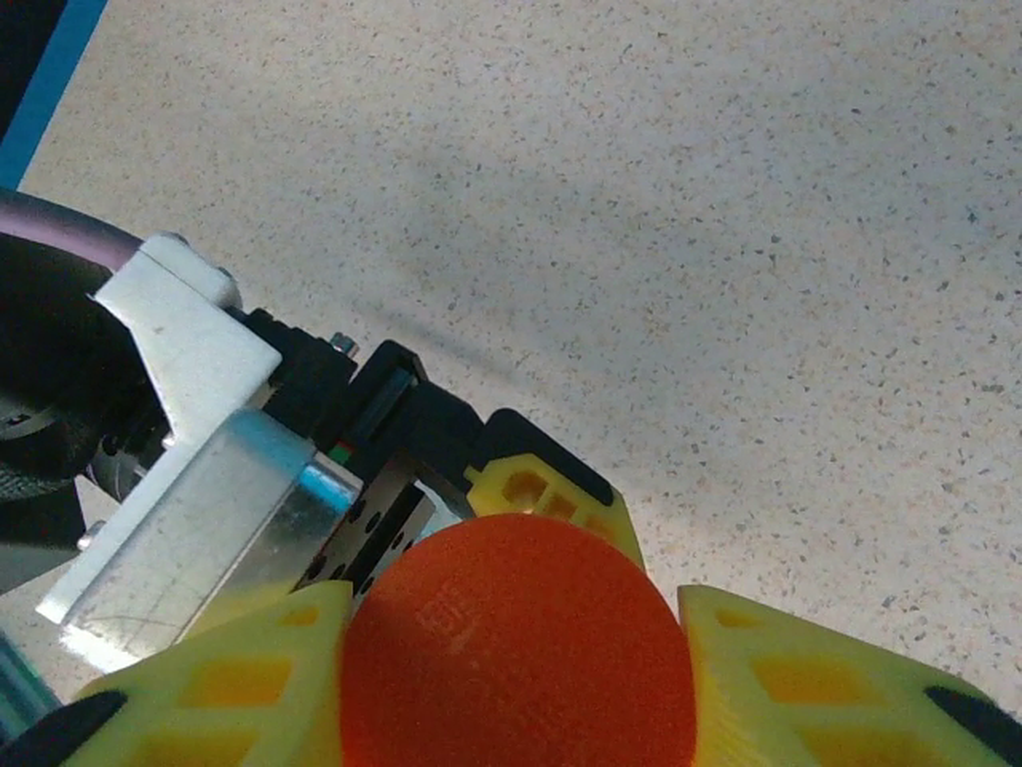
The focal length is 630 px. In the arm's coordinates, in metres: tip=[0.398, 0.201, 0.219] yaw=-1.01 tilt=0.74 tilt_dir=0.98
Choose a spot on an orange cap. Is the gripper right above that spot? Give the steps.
Orange cap: at (513, 646)
Spot straight below the gripper: (522, 622)
Gap right in the image: about 0.004 m
Gap up in the image: about 0.000 m
Image right, in the arm's axes = (cos(yaw), sin(yaw)) = (cos(-1.01), sin(-1.01)) = (0.532, -0.847)
Image up, in the arm's axes = (-sin(yaw), cos(yaw)) = (0.847, 0.532)
Move = gap right * image right + gap up * image up = 0.004 * (0.532, -0.847) + 0.000 * (0.847, 0.532) = (0.002, -0.003) m
Goal = tip + move = (0.398, 0.201) + (0.002, -0.003) = (0.400, 0.198) m
Length of the move = sqrt(0.002^2 + (-0.003)^2) = 0.004 m
Lined up (within 0.02 m)? 0.004 < 0.02, so yes
